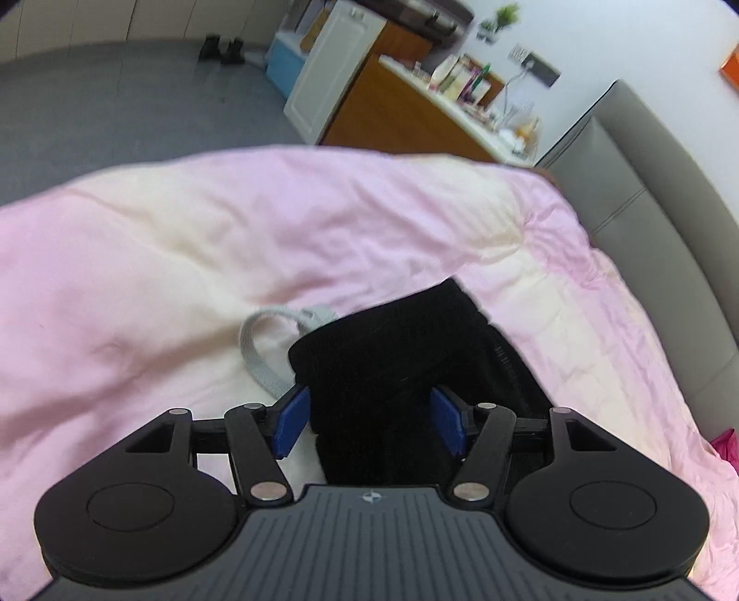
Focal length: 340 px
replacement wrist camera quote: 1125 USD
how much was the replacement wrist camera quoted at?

1125 USD

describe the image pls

A gripper camera view over a bed with pastel pink and cream bedding, a dark piece of fabric with a light grey strap lying on it, and a grey headboard and cluttered cabinet top behind.

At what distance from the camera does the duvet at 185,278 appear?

I'd say 20.4 cm.

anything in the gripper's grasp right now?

doesn't look like it, jaws are open

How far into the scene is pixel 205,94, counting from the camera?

135.4 cm, roughly.

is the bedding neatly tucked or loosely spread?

It's loosely spread over the bed with some wrinkles.

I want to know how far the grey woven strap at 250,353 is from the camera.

About 21.6 cm from the camera.

